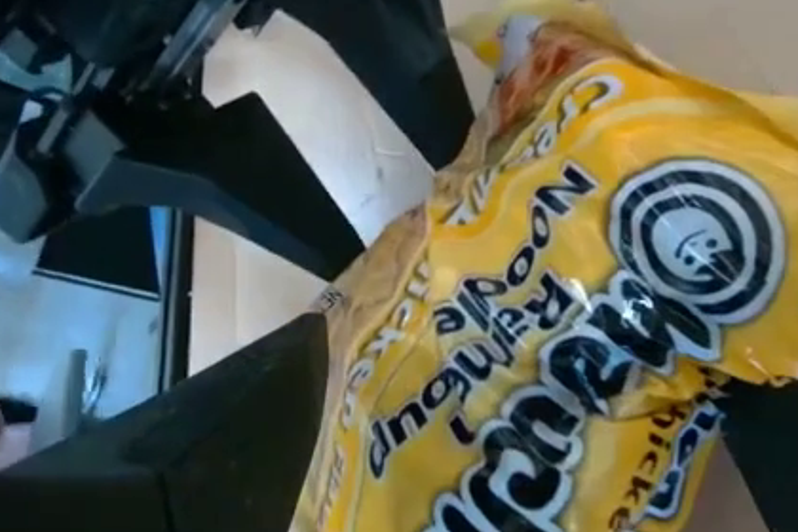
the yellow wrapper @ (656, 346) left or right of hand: Right.
